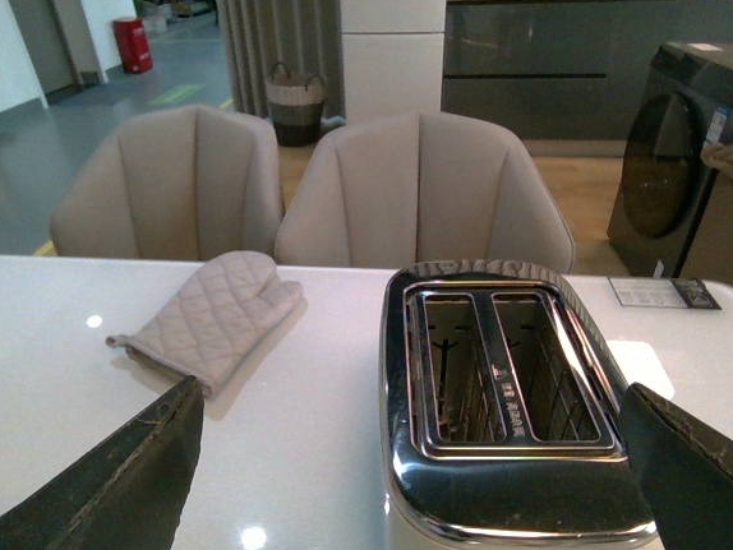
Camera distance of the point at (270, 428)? Around 533 millimetres.
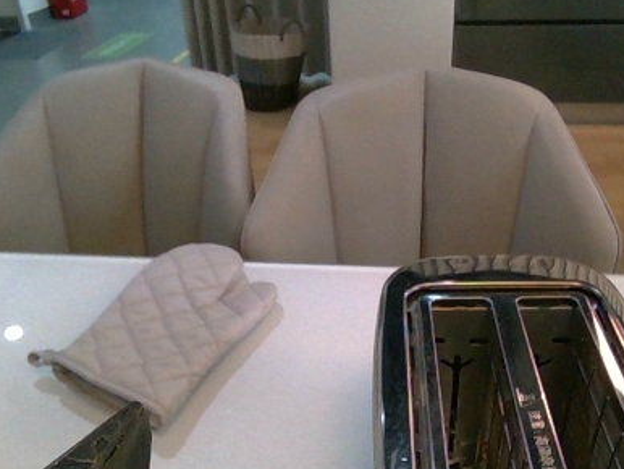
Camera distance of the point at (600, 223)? Around 809 millimetres.
